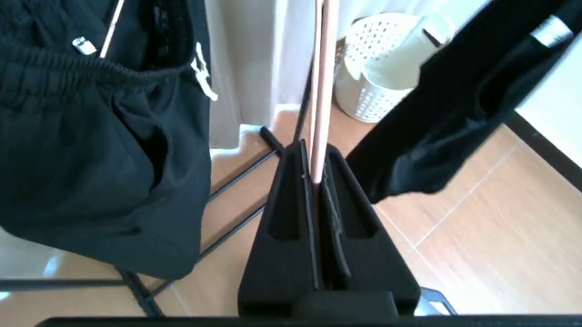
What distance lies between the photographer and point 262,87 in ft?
3.367

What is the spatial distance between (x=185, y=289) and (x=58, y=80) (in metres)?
1.058

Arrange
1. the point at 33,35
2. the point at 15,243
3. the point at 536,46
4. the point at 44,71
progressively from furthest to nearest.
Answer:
1. the point at 15,243
2. the point at 536,46
3. the point at 33,35
4. the point at 44,71

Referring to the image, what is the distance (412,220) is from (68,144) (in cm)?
126.8

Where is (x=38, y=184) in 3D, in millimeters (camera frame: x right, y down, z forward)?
(-166, 15, 198)

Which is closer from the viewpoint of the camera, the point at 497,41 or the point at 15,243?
the point at 497,41

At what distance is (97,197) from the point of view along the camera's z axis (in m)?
0.245

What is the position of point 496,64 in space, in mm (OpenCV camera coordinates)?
(228, -108, 319)

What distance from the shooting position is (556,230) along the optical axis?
127.9 cm

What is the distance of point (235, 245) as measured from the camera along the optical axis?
1.157 metres

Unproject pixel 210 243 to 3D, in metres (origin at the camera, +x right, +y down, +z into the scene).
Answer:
(-0.294, 0.312, 1.150)

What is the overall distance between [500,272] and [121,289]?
1.481 meters

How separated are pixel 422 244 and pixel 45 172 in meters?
1.286

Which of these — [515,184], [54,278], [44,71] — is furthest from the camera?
[515,184]

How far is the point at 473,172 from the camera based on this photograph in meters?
1.353

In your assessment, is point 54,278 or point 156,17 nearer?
point 156,17

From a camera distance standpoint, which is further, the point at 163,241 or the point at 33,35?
the point at 163,241

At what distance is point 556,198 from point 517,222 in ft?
0.809

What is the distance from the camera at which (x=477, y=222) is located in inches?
49.78

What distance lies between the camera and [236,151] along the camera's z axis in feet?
4.272

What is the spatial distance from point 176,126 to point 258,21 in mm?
469

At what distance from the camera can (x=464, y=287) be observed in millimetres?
1161

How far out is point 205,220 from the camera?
3.881 ft
